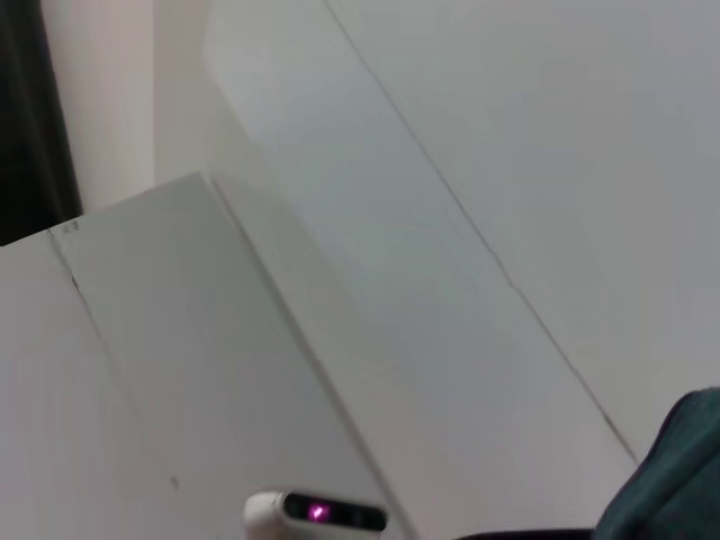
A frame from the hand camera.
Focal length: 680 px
the point at 207,208 or the point at 224,82 in front:
point at 224,82
distance the point at 258,360 to the point at 224,82 (feet):
1.8
estimated depth of the point at 258,360 (feet):
4.6
distance from camera to the point at 115,302 (feet):
4.6
the point at 419,227 distance from lens (feet):
2.7
the point at 164,284 distance from viewpoint (feet):
4.7
